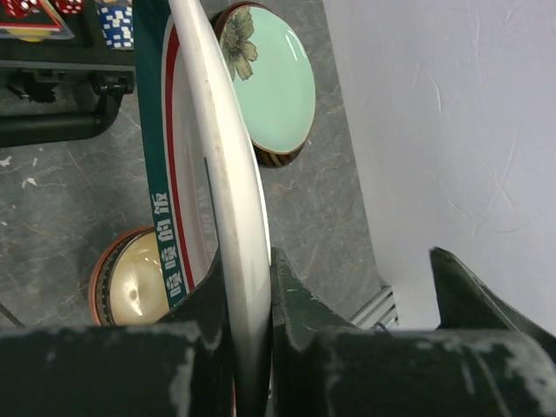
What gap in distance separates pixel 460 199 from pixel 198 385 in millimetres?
743

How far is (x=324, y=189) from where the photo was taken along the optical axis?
2.208 feet

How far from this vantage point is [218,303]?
89mm

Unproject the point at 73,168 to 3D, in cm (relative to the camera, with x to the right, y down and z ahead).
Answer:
(-19.4, -3.7, 34.7)

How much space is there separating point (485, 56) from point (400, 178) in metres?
0.25

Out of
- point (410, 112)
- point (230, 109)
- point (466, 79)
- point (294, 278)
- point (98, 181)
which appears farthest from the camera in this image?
point (410, 112)

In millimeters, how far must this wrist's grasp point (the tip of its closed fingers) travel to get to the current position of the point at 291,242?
439

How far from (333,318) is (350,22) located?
787 millimetres

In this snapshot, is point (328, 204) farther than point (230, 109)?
Yes

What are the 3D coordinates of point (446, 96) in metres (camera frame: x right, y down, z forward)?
(0.299, -0.198, 0.676)

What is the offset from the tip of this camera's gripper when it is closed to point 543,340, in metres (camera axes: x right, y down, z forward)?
(0.159, 0.056, 0.069)

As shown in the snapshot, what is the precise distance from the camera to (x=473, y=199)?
2.246ft

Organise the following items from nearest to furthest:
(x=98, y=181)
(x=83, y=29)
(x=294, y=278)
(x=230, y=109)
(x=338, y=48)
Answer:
(x=230, y=109) < (x=294, y=278) < (x=83, y=29) < (x=98, y=181) < (x=338, y=48)

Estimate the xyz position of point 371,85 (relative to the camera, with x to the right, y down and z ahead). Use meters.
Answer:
(0.184, -0.243, 0.750)

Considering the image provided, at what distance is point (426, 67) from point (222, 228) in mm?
711

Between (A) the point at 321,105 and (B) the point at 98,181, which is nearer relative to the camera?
(B) the point at 98,181

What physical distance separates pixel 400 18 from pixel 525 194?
1.244ft

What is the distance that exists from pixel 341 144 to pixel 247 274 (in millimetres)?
674

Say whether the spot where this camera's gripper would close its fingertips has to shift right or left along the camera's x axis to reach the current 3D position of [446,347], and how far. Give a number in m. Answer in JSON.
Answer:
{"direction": "right", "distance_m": 0.022}

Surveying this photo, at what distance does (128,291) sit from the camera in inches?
13.57

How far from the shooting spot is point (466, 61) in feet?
2.12

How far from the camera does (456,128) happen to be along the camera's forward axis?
0.68 metres

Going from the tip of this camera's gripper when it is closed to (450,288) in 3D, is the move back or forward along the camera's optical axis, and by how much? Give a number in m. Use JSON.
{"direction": "forward", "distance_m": 0.086}

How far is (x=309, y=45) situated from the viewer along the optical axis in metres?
0.68

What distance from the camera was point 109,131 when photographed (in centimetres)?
37.8

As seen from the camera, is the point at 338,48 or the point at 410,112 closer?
the point at 410,112

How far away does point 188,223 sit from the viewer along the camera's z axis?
0.18m
